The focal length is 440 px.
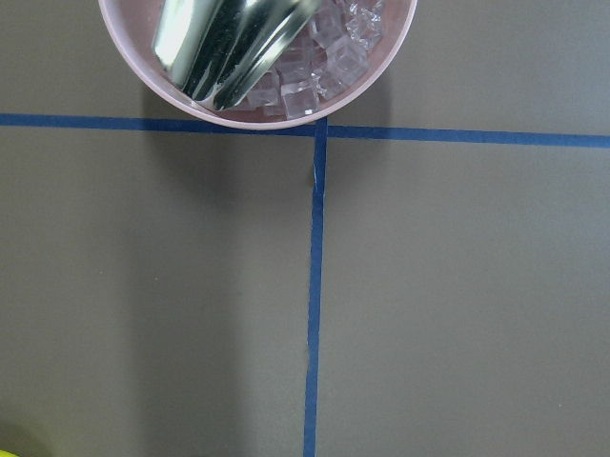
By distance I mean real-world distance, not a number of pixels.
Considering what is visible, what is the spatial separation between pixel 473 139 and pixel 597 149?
10.7cm

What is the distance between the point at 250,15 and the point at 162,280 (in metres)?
0.22

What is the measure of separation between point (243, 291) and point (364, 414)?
14.8 cm

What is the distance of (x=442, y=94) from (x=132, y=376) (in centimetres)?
35.4

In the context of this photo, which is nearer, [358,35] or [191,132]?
[358,35]

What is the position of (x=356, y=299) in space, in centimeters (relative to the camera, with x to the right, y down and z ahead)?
(4.3, 6.2, 37.5)

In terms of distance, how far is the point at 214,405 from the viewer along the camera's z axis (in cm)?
37.5

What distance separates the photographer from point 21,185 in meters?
0.37

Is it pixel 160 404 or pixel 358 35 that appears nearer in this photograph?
pixel 358 35

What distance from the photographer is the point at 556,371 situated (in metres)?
0.38

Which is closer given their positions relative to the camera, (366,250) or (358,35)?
(358,35)

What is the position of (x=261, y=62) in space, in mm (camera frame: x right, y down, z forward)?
(-30, -110, 294)

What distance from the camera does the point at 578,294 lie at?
0.38 meters

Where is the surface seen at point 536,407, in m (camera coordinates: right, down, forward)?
(0.199, 0.157, 0.380)

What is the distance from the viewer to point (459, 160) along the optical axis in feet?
1.22

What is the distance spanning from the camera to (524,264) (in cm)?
37.6

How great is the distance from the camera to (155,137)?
367 millimetres

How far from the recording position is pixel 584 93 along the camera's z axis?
372 mm

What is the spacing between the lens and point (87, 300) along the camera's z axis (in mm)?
371

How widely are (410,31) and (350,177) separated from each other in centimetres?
13.1

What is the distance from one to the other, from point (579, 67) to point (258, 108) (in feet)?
0.90
